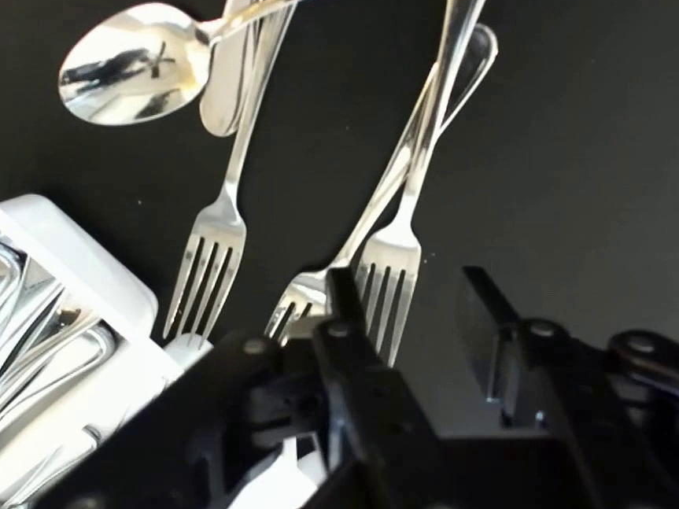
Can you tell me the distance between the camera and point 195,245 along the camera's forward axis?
0.256m

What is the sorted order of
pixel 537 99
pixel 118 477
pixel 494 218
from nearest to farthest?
pixel 118 477 < pixel 537 99 < pixel 494 218

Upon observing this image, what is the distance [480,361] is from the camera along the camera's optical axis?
15.0cm

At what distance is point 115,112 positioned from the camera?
0.756 ft

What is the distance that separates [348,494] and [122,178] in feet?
0.654

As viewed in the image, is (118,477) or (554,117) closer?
(118,477)

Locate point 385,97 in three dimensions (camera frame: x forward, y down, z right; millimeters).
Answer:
(218, -59, 17)

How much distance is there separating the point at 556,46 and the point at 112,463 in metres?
0.192

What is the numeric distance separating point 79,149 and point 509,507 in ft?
0.733

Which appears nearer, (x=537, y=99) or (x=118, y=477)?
(x=118, y=477)

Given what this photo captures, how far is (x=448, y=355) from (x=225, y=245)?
0.114 metres

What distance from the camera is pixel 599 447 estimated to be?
85 millimetres

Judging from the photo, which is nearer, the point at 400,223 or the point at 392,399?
the point at 392,399

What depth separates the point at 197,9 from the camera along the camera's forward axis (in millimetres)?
210

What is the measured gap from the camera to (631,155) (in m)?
0.219

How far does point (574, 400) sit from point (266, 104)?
16.5 cm

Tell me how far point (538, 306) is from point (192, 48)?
177 millimetres

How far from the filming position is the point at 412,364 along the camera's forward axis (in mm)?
276

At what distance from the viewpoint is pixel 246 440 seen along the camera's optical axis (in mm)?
118

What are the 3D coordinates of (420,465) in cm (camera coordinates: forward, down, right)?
(7.9, 2.9, 1.1)

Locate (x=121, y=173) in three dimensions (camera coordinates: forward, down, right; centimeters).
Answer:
(24.4, -3.5, -9.4)

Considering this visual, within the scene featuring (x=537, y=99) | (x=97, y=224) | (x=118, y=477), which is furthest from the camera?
(x=97, y=224)

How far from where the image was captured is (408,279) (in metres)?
0.253
